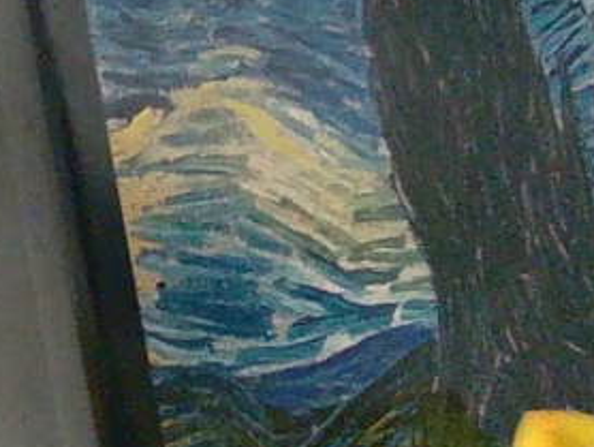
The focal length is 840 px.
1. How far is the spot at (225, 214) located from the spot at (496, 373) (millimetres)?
39
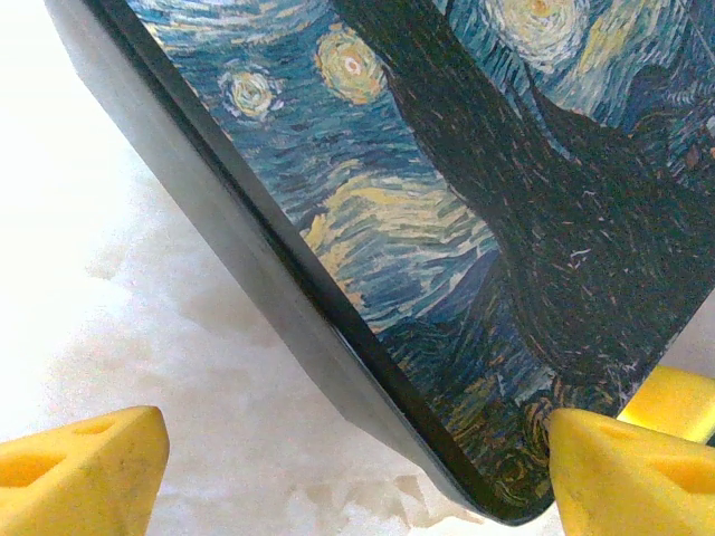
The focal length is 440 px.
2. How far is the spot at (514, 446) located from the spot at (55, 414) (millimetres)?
134
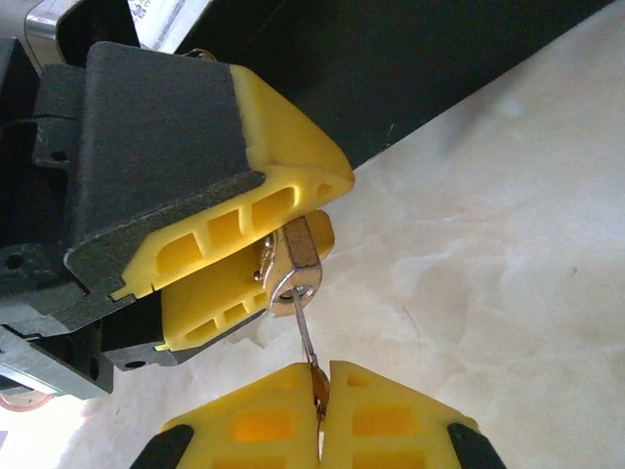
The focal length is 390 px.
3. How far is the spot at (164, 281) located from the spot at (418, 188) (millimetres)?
96
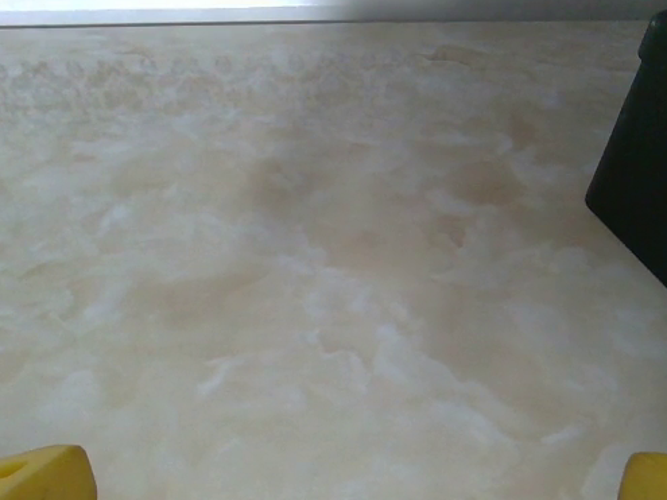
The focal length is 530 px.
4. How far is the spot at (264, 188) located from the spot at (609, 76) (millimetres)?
244
